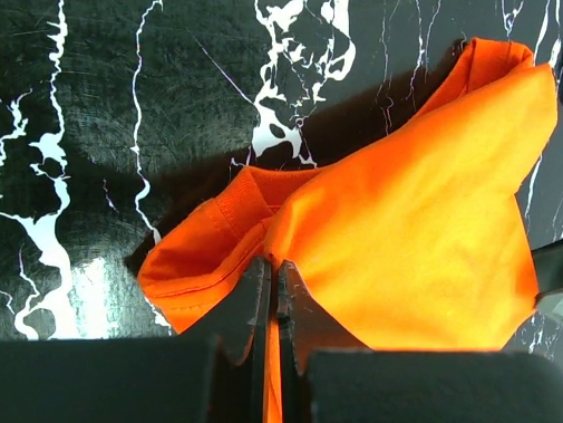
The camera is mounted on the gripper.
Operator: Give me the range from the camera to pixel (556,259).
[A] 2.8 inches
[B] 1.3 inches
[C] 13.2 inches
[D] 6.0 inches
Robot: C
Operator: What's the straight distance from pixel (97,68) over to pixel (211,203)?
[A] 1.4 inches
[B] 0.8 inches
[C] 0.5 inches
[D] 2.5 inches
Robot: D
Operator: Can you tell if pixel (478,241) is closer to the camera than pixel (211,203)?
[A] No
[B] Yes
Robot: A
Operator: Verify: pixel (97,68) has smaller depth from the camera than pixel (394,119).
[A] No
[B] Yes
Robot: B
